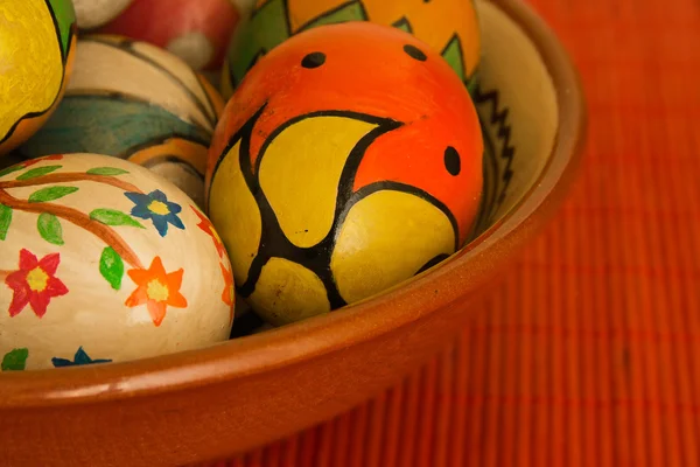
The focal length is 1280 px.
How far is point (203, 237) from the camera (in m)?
0.21
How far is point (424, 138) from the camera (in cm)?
21.7
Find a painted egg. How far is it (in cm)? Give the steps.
Location: (342, 169)
Endpoints: (253, 307), (426, 46)
Size in pixels = √((426 − 253)² + (307 − 46)²) = 313 px
Actual size ≈ 5.3 cm
Depth = focal length × actual size / size in pixels = 1280 × 5.3 / 313 = 21.7 cm
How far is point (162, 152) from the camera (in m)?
0.24
